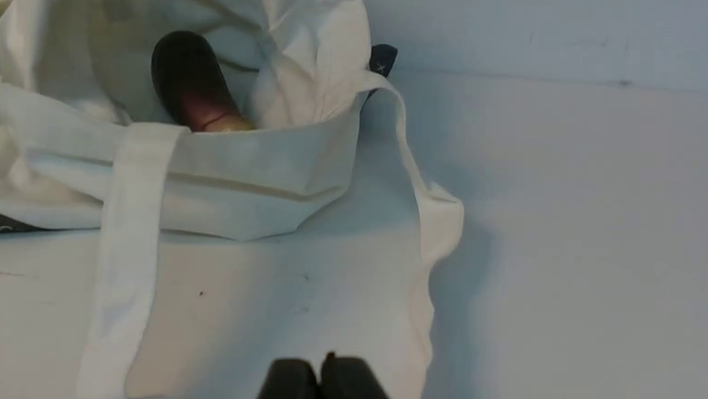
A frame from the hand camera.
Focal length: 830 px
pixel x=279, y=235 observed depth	39.4 cm
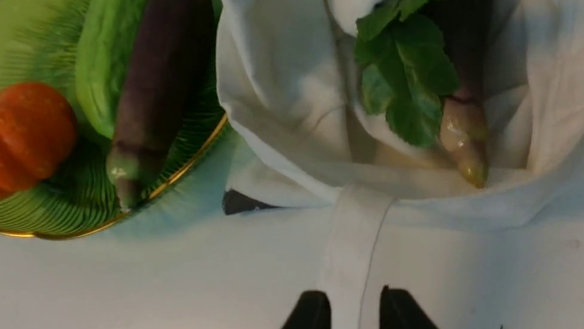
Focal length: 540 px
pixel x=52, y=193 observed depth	34.6 cm
